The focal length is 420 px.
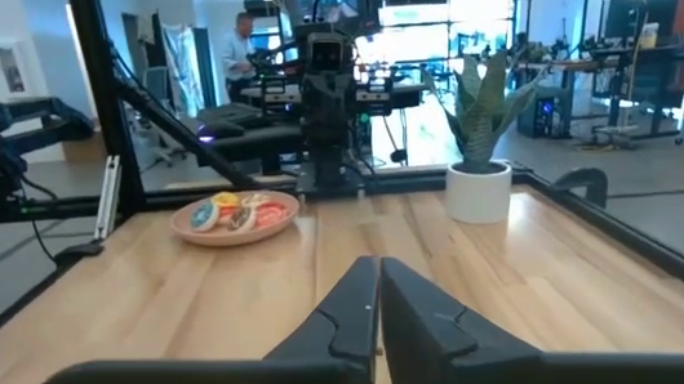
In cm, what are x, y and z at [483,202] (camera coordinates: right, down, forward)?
(20.4, 1.6, 60.6)

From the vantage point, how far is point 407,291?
3.28 inches

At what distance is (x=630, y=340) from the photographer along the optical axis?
0.36 metres

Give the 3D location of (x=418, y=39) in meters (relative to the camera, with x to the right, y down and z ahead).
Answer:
(0.797, -1.587, 4.405)

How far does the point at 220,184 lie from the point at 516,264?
21.51 inches

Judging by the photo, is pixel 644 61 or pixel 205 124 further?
pixel 644 61

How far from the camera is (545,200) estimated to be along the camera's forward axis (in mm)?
695

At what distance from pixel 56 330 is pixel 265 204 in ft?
1.11

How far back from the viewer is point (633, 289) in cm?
43.7

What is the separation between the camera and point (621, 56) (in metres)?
3.97

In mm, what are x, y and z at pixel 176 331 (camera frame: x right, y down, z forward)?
(-164, 139, 412)

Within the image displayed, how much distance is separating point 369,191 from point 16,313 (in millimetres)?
532

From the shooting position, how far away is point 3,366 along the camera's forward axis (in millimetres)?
377

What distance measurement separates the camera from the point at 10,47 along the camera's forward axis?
380.1 cm

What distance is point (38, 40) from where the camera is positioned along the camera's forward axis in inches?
153.31

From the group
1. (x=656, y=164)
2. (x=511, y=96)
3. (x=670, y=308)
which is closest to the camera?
(x=670, y=308)

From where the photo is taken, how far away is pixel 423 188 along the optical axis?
0.78m

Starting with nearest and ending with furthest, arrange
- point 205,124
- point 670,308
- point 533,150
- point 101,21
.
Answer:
point 670,308 < point 101,21 < point 205,124 < point 533,150

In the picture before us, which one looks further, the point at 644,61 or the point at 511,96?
the point at 644,61

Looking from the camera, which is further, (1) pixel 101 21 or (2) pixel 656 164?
(2) pixel 656 164

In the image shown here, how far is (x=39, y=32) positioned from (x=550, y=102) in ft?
16.88

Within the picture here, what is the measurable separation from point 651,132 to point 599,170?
4.49 m

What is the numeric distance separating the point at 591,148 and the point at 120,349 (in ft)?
15.61
